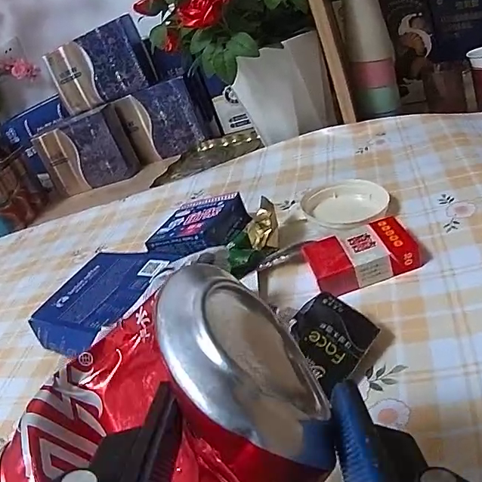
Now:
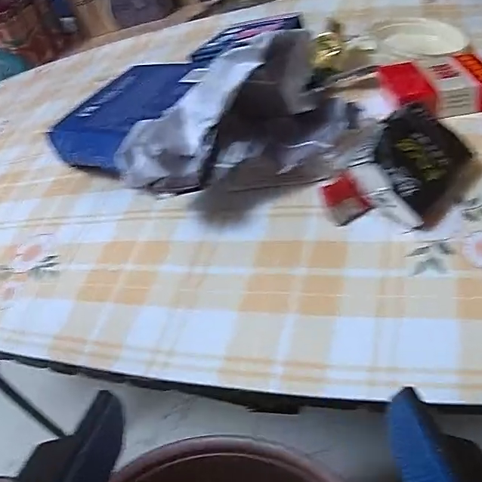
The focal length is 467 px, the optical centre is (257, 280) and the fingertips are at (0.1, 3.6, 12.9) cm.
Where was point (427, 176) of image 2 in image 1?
[333, 360]
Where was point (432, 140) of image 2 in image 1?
[336, 329]
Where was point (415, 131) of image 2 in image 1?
[322, 322]
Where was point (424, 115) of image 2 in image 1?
[330, 305]
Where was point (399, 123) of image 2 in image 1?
[308, 317]
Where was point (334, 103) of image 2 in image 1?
[269, 282]
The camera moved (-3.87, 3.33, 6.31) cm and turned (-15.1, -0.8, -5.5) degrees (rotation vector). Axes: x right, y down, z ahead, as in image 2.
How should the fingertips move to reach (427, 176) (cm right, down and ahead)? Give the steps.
Match in image 1: (333, 360)
Lens distortion: too large to triangulate
Depth by eye: about 22.8 cm
Right of the camera: about 8.8 cm
Down from the camera: about -5.4 cm
Offset = (right, down, depth) - fingertips = (8.8, -5.4, 22.8) - (0.1, 3.6, 12.9) = (8.7, -9.0, 9.9) cm
Would closing now pinch that exact spot? no
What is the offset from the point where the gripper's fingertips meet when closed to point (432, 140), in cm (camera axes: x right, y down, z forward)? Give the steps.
Match in image 1: (336, 329)
Lens distortion: too large to triangulate
Depth by eye: about 23.3 cm
Right of the camera: about 9.5 cm
Down from the camera: about -7.6 cm
Offset = (right, down, depth) - fingertips = (9.5, -7.6, 23.3) - (0.1, 3.6, 12.9) = (9.4, -11.2, 10.4) cm
Would closing now pinch that exact spot? no
